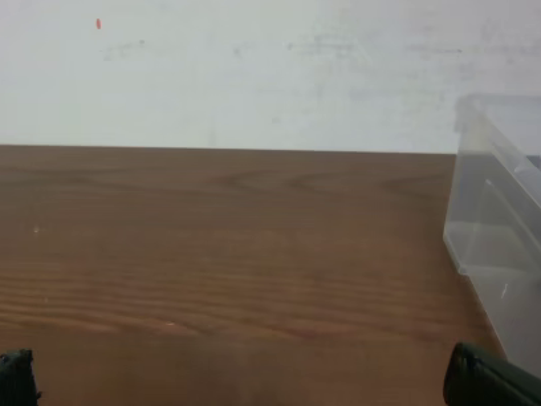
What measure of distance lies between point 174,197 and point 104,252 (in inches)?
4.79

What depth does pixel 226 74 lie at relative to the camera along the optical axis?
558 mm

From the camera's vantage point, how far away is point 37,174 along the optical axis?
527 mm

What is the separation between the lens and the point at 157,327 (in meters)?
0.320

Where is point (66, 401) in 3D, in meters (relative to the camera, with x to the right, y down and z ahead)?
(-0.130, 0.127, 0.259)

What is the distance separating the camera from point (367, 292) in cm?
37.2

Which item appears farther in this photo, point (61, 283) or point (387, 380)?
point (61, 283)

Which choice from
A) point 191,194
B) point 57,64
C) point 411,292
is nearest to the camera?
point 411,292

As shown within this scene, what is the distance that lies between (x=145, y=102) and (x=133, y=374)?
393 millimetres

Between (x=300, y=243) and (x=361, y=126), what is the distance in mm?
243

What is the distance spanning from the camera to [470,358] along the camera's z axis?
0.089m

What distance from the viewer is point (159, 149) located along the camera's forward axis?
0.612 m

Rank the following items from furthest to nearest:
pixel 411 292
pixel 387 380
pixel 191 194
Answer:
pixel 191 194 > pixel 411 292 > pixel 387 380

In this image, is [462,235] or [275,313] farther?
[462,235]

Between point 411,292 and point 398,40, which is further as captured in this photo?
point 398,40

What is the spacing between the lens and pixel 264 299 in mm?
355

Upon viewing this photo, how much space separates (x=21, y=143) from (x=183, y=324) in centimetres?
44.0

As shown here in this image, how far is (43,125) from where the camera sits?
58.4 centimetres

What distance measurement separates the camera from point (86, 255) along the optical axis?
39.0 cm

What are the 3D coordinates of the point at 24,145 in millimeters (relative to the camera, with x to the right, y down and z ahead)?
(-359, -85, 599)

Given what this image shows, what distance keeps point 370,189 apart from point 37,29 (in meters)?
0.458

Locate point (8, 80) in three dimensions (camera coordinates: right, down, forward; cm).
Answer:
(-35.1, -16.5, 55.0)

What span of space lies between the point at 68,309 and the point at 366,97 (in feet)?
1.449
